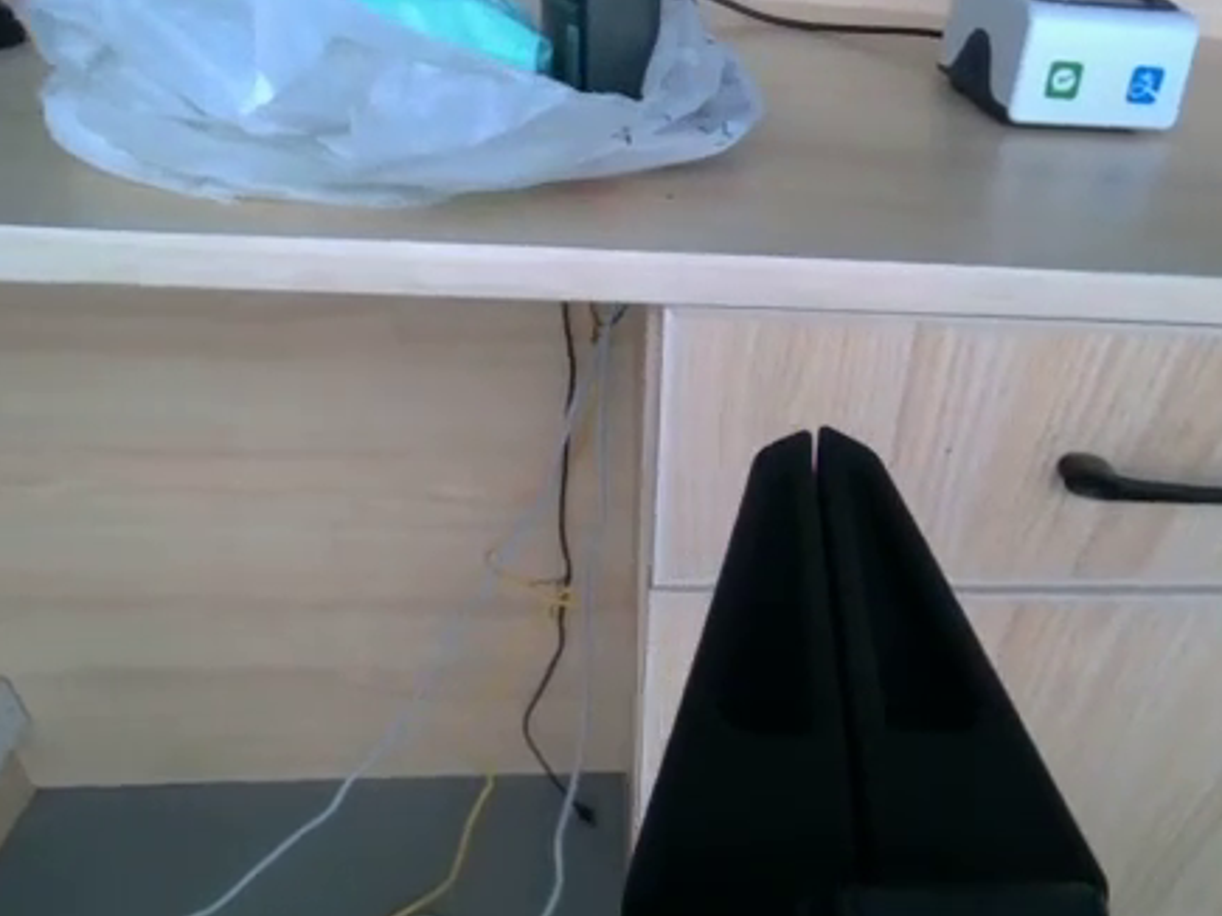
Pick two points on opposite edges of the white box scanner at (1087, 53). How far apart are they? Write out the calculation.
True size ≈ 13.0 cm
Endpoints: (942, 53), (1192, 53)
Size in the image = 1192 − 942 = 250 px
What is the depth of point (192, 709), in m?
1.085
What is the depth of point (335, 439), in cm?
87.0
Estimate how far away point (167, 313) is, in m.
0.784
